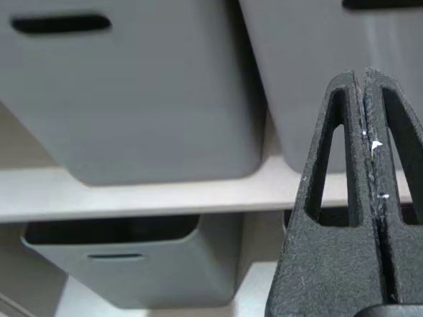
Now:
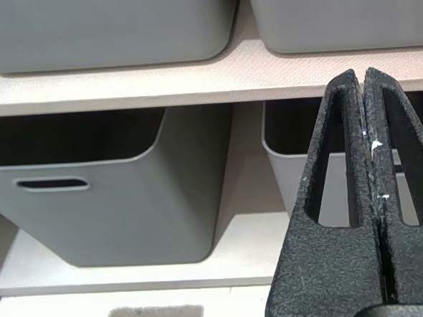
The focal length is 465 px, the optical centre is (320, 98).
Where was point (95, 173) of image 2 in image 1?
[150, 250]
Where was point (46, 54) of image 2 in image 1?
[122, 173]
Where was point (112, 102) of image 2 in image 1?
[171, 209]
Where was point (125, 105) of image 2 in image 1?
[180, 210]
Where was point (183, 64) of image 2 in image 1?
[223, 177]
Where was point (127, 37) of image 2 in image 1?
[185, 164]
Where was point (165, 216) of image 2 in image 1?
[200, 275]
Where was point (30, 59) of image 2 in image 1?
[109, 176]
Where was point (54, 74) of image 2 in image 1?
[126, 185]
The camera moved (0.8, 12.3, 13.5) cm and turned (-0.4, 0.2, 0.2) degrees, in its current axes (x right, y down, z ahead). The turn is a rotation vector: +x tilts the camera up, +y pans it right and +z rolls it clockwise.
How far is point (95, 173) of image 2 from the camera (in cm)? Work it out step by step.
Match in image 1: (150, 250)
Lens distortion: small
With the camera's turn undone = (150, 250) rotated by (0.4, -0.2, -0.2) degrees = (149, 247)
Disparity in y = 247 − 173 = 74 px
Pixels from centre = 247 − 98 = 149 px
Depth = (focal length × move down − pixels from centre × move ahead) / disparity = (465 × 12.3 − 149 × 13.5) / 74 = (5719.5 − 2011.5) / 74 = 3708 / 74 = 50.1 cm
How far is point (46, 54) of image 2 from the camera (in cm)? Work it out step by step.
Match in image 1: (122, 173)
Lens distortion: small
With the camera's turn undone = (122, 173) rotated by (0.4, -0.2, -0.2) degrees = (121, 170)
Disparity in y = 170 − 54 = 116 px
Pixels from centre = 170 − 98 = 72 px
Depth = (focal length × move down − pixels from centre × move ahead) / disparity = (465 × 12.3 − 72 × 13.5) / 116 = (5719.5 − 972) / 116 = 4747.5 / 116 = 40.9 cm
